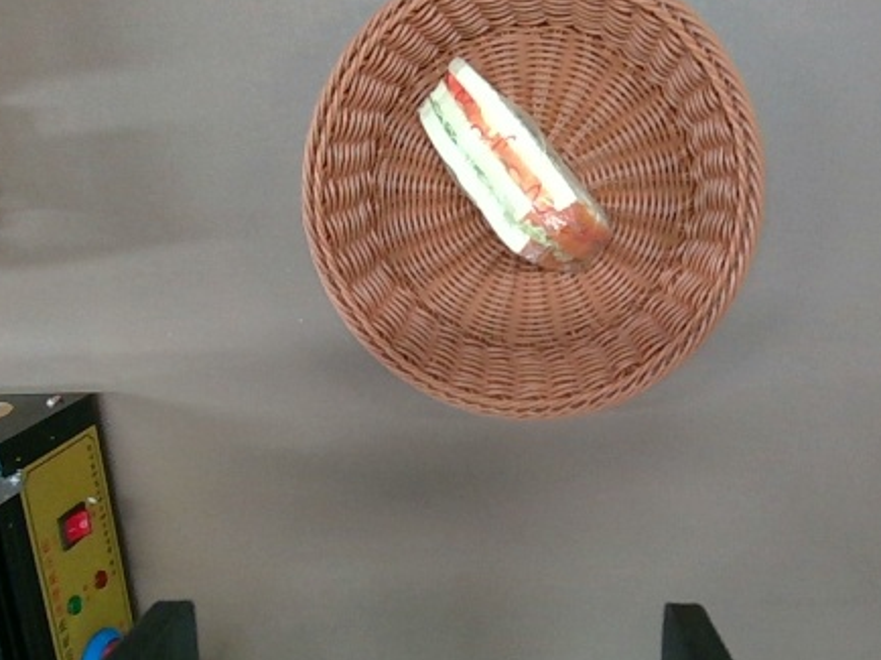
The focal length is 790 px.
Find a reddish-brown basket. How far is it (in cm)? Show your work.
Position in the image: (626, 82)
Edges: (305, 183), (762, 183)
Size in pixels = 762 - 305 = 457 px
Physical size ≈ 28.9 cm
Distance = focal length · physical size / size in pixels = 790 · 28.9 / 457 = 50.0 cm
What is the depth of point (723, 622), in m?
0.63
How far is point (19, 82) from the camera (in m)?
0.56
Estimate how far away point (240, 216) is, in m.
0.57
